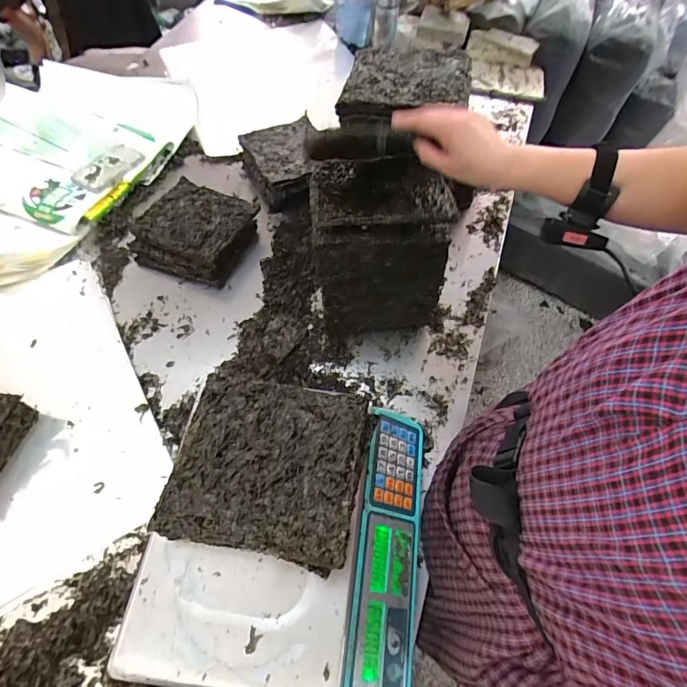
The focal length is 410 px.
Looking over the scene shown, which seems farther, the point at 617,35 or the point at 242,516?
the point at 617,35

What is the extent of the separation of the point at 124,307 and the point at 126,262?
0.380 ft

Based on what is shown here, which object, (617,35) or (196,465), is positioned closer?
(196,465)

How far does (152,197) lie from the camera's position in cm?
96.6

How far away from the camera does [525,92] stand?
1.25m

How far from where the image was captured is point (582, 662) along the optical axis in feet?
0.90

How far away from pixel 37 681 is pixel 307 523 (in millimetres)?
451

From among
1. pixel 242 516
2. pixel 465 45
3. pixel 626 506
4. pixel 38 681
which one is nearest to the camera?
pixel 626 506

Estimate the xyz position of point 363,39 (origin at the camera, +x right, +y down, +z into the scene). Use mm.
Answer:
(66, -1012, 1360)

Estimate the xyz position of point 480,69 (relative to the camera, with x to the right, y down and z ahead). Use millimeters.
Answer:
(438, -874, 1303)

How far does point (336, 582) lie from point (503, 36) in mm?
1648

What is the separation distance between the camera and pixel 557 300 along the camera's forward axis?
69.01 inches

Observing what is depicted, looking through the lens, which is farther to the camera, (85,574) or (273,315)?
(273,315)

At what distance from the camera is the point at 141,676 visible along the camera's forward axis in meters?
0.40

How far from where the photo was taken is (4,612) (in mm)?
562

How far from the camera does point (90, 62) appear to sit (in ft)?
4.97

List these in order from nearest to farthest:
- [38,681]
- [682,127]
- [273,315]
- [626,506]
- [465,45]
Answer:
[626,506] < [38,681] < [273,315] < [465,45] < [682,127]

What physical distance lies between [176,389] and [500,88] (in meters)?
1.29

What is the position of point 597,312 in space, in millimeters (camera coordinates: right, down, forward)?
(1059, -128, 1700)

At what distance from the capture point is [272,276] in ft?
2.79

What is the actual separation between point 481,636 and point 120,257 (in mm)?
902

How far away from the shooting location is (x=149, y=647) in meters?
0.41

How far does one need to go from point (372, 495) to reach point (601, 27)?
173.2cm
